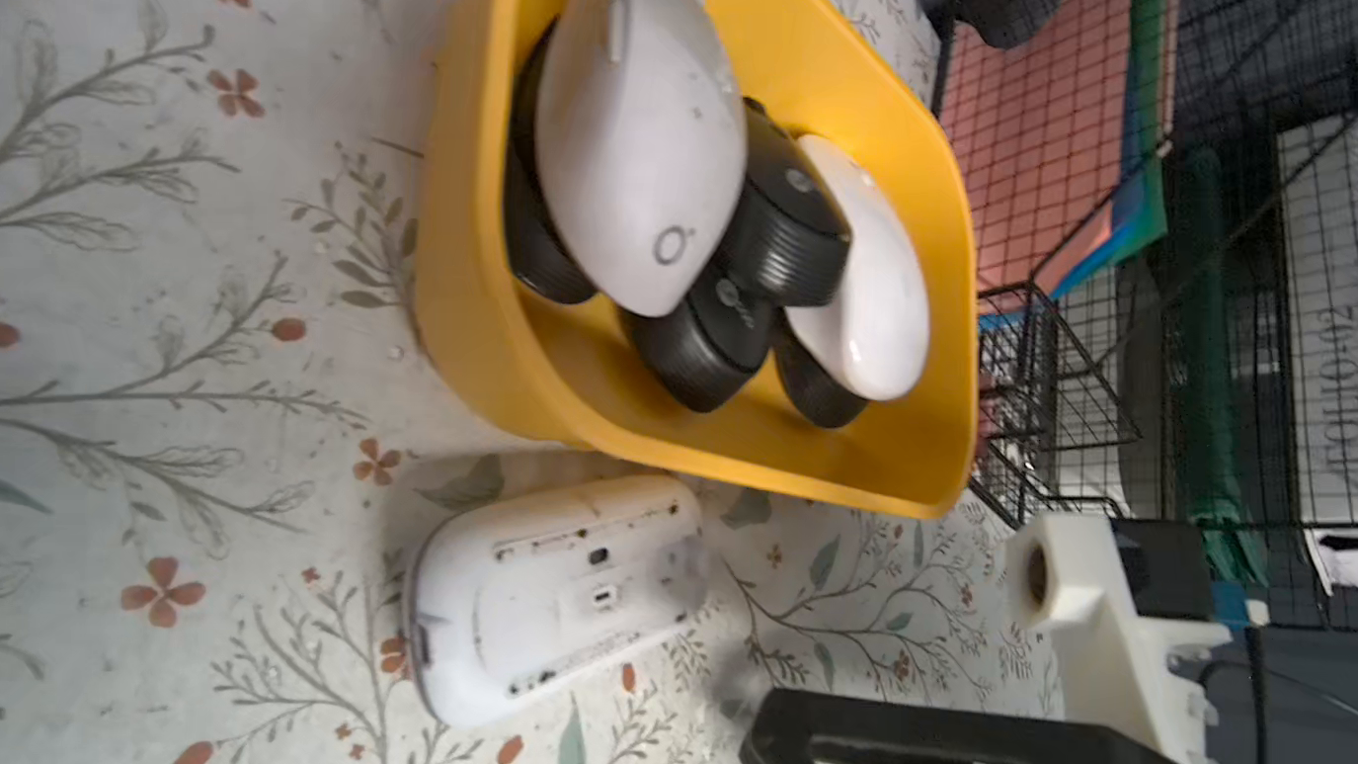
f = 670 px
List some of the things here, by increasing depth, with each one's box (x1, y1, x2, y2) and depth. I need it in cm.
white computer mouse: [404, 474, 711, 727]; 17.5 cm
white computer mouse: [784, 134, 929, 401]; 25.4 cm

